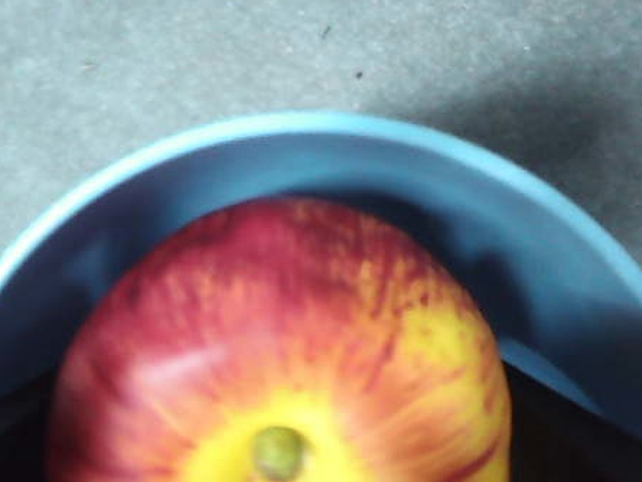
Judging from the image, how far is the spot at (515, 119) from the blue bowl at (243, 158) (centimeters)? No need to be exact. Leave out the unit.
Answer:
7
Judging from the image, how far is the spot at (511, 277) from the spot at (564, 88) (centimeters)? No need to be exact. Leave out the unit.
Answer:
5
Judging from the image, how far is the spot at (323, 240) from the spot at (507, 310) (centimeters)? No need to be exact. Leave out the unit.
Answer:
6
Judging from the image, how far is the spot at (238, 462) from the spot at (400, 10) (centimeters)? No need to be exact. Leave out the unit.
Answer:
11
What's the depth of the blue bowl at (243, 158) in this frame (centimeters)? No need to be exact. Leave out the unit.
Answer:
10
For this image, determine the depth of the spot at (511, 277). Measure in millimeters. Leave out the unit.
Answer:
125
